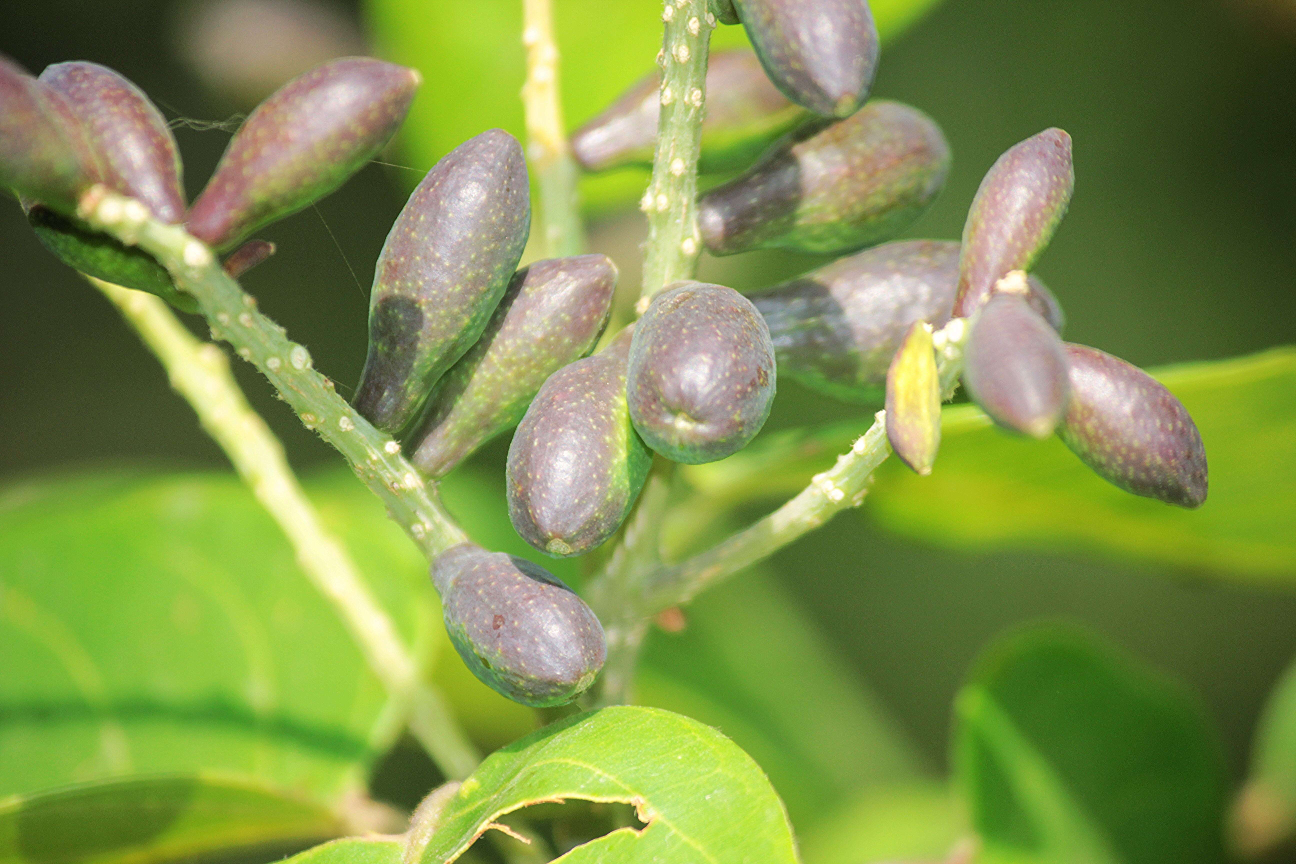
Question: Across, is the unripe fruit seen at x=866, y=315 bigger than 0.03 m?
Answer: Nope

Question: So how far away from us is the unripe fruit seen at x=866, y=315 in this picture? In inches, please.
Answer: Its depth is about 5.7 in.

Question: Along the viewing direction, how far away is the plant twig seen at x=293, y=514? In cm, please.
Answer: Close to 16.8 cm.

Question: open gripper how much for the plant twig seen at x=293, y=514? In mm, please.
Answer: Roughly 4 mm.

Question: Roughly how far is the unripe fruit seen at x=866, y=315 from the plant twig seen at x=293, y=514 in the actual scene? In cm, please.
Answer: ~6.0 cm

